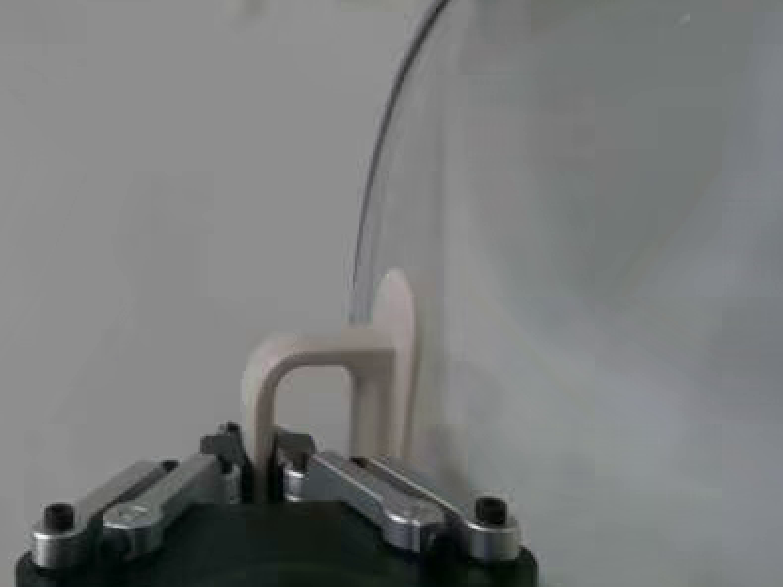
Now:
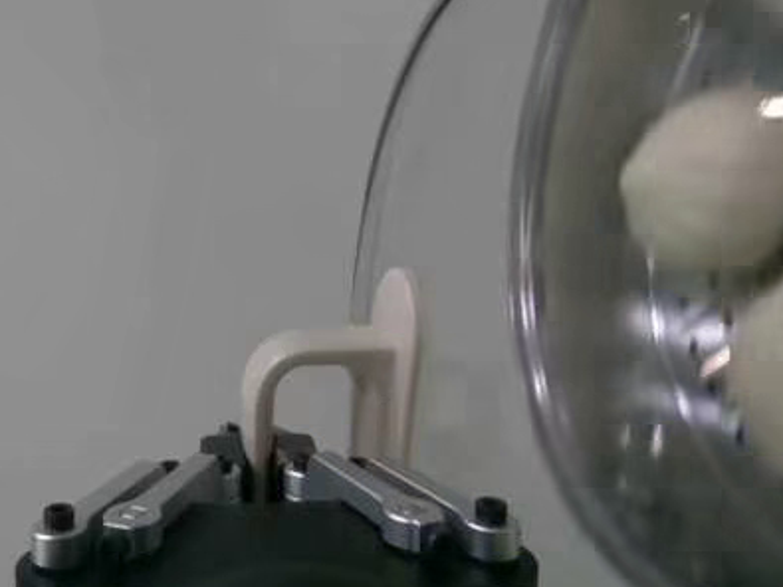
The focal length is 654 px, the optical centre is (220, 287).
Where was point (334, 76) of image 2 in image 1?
out of view
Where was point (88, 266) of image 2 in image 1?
out of view
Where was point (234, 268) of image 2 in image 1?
[2, 12]
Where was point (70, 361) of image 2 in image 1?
out of view
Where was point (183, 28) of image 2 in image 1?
out of view
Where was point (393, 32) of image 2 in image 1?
out of view
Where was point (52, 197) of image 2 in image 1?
out of view
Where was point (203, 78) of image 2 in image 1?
out of view
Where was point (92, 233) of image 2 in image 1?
out of view
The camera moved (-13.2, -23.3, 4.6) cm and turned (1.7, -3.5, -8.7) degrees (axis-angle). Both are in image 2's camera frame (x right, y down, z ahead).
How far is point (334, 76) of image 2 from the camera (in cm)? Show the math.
Match in image 1: out of view, so can't triangulate
Depth ~ 50.4 cm
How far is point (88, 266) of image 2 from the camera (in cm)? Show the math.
Match in image 1: out of view, so can't triangulate
Depth ~ 55.4 cm
